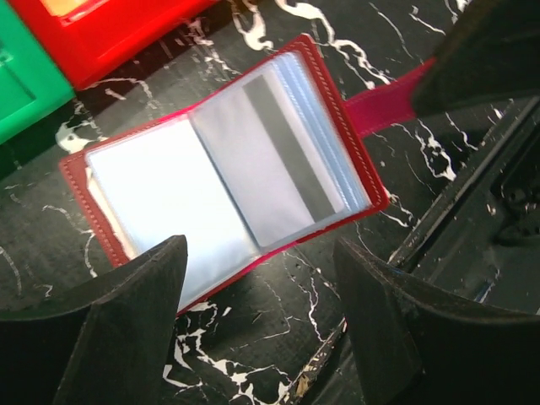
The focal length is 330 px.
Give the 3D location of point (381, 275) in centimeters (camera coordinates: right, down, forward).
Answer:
(3.5, 2.1, 9.7)

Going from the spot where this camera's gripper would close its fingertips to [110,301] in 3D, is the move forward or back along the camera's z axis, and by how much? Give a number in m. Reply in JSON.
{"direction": "back", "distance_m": 0.074}

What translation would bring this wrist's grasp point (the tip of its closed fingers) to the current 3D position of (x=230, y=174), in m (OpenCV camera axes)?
(-0.017, -0.036, 0.039)

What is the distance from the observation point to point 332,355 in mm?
219

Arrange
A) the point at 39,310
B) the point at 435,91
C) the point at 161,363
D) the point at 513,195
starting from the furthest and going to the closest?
the point at 513,195 → the point at 435,91 → the point at 161,363 → the point at 39,310

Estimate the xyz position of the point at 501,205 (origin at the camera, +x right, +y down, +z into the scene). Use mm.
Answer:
(207, 0, 284)

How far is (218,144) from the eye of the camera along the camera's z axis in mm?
188

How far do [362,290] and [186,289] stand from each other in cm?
9.7

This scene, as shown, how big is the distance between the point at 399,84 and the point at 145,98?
0.138m

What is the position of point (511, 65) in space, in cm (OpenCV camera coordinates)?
(9.3, -5.3, 12.3)

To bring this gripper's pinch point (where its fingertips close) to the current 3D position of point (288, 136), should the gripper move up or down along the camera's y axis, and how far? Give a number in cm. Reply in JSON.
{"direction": "up", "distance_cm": 5.5}

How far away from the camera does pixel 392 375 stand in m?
0.082

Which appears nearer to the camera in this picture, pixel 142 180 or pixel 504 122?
pixel 142 180

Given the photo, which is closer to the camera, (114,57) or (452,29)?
(452,29)

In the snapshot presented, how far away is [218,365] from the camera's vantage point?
0.191 metres

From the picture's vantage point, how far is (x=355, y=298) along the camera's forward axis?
0.372ft

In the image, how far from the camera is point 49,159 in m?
0.173

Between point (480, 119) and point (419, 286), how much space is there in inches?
10.21

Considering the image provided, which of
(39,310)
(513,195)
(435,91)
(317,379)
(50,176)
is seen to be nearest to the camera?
(39,310)

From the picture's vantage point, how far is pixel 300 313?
21.1 cm

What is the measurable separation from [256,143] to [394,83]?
0.246 ft

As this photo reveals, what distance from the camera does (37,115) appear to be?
0.147m

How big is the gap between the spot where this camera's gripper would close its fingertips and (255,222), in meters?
0.042

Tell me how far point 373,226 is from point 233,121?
12.4cm

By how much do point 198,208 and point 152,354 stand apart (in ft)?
0.304

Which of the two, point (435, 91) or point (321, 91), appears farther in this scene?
point (321, 91)

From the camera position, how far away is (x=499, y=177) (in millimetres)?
285
